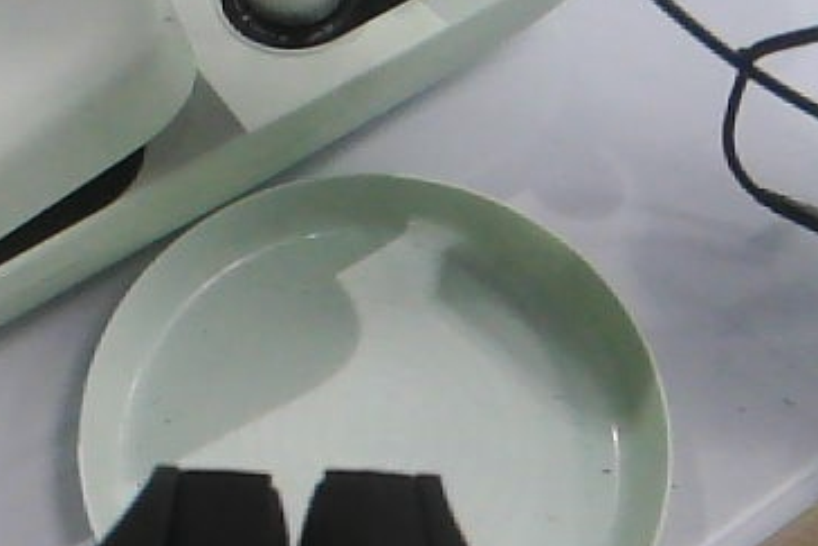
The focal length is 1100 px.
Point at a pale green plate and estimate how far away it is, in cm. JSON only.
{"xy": [344, 322], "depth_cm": 37.8}
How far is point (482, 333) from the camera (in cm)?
37.5
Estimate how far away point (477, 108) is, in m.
0.429
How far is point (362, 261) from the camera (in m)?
0.389
